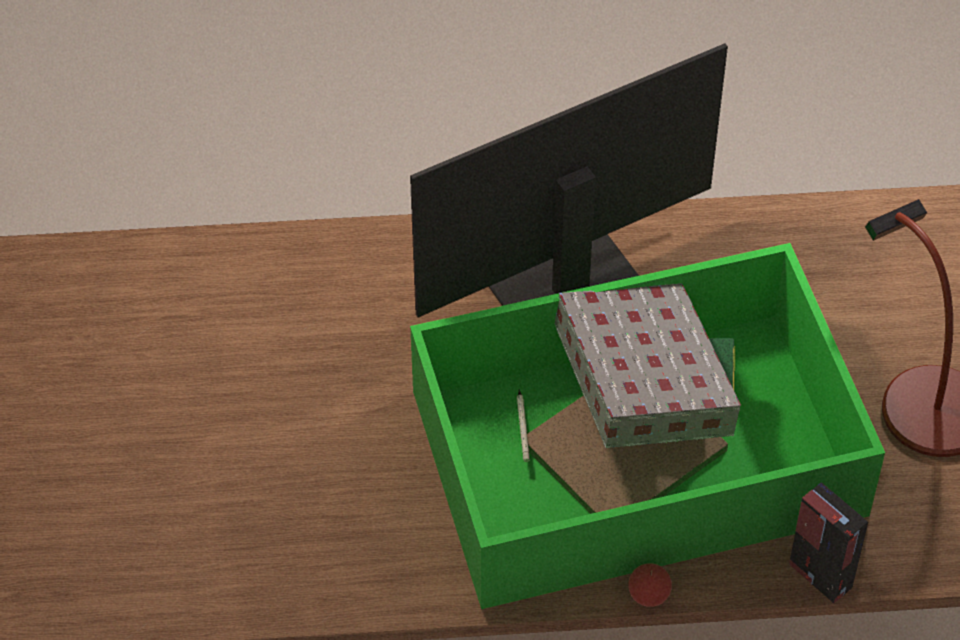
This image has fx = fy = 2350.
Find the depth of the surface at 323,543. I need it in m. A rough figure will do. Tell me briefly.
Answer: 3.5 metres or so.
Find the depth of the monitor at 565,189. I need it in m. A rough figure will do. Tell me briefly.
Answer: Around 3.5 metres.
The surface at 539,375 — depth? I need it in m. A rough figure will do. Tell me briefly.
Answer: About 3.7 metres.
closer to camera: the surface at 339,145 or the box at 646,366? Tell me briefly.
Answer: The box at 646,366 is closest.
